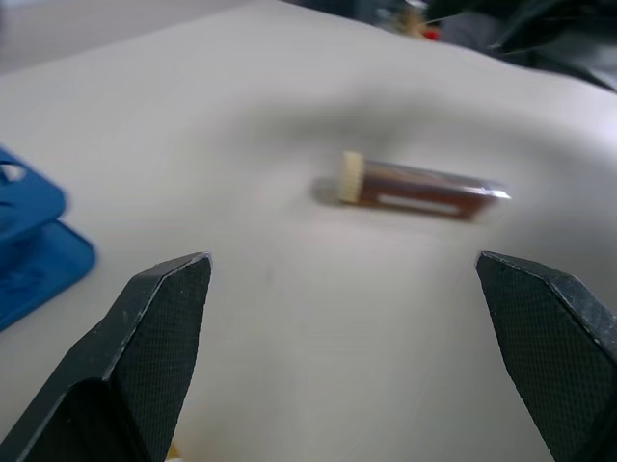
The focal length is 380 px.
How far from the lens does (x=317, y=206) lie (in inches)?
9.84

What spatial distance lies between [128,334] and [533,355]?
75 millimetres

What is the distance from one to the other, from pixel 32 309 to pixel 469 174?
286 millimetres

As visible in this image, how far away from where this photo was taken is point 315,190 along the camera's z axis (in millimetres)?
261

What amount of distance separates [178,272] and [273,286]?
11.9cm

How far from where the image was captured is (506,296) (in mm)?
87

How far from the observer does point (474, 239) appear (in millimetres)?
237

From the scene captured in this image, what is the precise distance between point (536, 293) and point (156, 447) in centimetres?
7.6

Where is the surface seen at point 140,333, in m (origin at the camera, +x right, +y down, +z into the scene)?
(-0.028, 0.017, 0.063)

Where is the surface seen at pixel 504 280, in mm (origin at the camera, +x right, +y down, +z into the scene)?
(45, 11, 88)

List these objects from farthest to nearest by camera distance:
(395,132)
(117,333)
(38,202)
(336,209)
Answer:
(395,132)
(336,209)
(38,202)
(117,333)

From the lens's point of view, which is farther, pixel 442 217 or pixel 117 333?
pixel 442 217

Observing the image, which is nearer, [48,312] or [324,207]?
[48,312]

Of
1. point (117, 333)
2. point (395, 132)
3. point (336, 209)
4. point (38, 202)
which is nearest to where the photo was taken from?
point (117, 333)

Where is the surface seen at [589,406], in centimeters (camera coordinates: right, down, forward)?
(4.5, 2.8, 6.1)

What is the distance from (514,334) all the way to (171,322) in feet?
0.24

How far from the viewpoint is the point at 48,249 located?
19.8 centimetres

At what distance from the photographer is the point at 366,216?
0.25 m

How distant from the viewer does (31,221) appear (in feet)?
0.56

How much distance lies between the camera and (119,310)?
6.6 centimetres

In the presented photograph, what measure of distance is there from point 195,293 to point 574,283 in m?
0.08

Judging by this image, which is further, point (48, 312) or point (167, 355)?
point (48, 312)

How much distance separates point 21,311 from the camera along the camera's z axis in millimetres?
179
